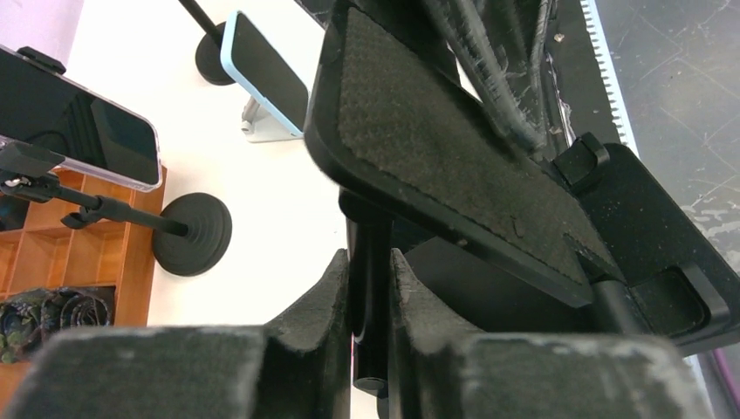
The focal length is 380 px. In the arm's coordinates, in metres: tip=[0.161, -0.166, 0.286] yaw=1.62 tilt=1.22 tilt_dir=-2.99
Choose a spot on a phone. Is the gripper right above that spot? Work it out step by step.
Phone: at (58, 117)
Where the gripper would land: (440, 306)
Error right in the picture ≈ -0.239 m
Error up in the picture ≈ 0.121 m
Picture right, in the arm's axes = (cos(yaw), sin(yaw)) = (cos(1.62), sin(1.62)) = (-0.049, 0.999)
Picture up, in the arm's axes = (-sin(yaw), cos(yaw)) = (-0.999, -0.049)
Move = error right * picture right + error up * picture up = -0.239 * (-0.049, 0.999) + 0.121 * (-0.999, -0.049) = (-0.109, -0.245) m
Target = tip + move = (0.161, -0.166) + (-0.109, -0.245) = (0.052, -0.411) m
Distance to move = sqrt((-0.109)^2 + (-0.245)^2) = 0.268 m
Lined up (within 0.02 m)? 0.268 >= 0.02, so no
